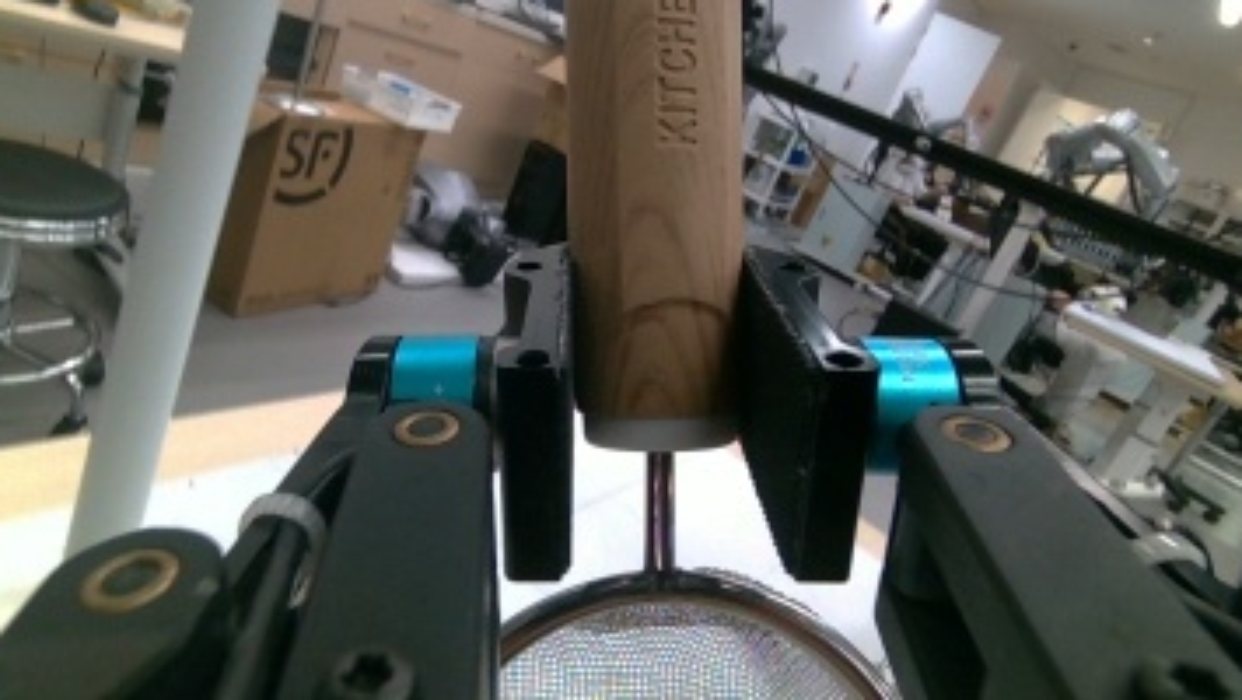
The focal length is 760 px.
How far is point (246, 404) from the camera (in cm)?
161.8
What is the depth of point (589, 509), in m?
0.575
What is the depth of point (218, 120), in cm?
19.1
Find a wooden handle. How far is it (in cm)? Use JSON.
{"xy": [624, 155], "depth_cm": 9.8}
